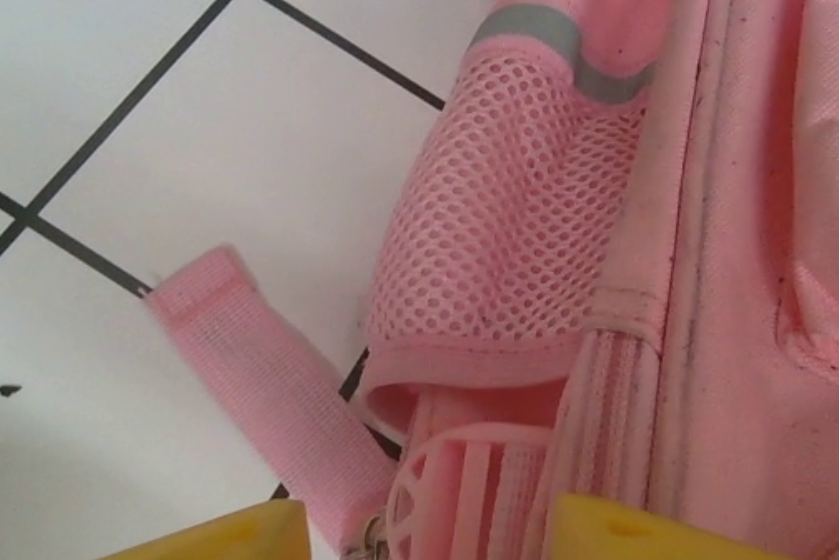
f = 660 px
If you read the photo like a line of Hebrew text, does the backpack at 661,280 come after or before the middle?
Before
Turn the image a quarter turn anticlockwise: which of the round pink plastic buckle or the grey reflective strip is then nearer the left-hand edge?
The grey reflective strip
